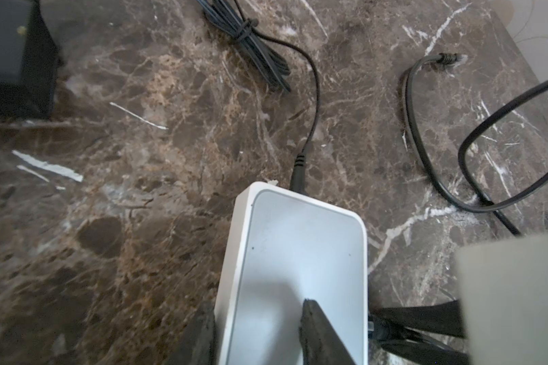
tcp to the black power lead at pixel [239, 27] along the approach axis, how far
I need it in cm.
I'd say 10.9cm.
